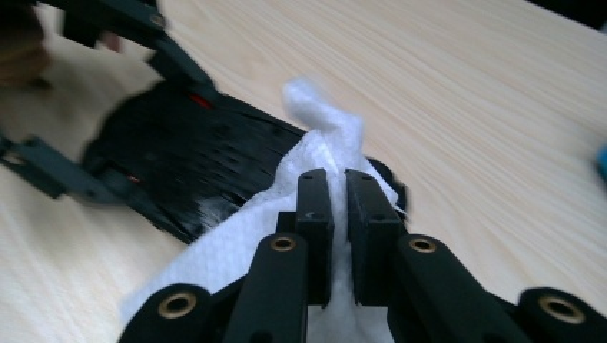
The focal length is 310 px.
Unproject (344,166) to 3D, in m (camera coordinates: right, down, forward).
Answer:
(0.012, -0.001, 0.095)

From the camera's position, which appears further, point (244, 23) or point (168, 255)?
point (244, 23)

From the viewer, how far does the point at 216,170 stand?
0.14 meters

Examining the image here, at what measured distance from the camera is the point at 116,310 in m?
0.12

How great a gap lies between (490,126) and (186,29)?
9.68 inches

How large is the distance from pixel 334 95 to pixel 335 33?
0.287 ft

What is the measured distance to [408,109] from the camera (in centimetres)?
22.1

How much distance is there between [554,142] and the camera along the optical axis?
21.6 cm

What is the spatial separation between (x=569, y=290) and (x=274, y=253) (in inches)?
6.47

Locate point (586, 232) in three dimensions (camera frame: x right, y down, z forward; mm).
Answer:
(157, 34, 171)

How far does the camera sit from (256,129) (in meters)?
0.15

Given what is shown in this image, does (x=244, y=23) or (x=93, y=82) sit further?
(x=244, y=23)

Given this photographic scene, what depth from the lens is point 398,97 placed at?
0.746ft

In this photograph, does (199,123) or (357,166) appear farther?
(199,123)

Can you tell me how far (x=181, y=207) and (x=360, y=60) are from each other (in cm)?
18.8

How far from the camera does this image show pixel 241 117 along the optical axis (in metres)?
0.16

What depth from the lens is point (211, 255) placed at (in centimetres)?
9.3

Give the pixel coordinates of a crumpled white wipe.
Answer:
[315, 135]

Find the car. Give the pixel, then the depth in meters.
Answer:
[178, 156], 0.144 meters
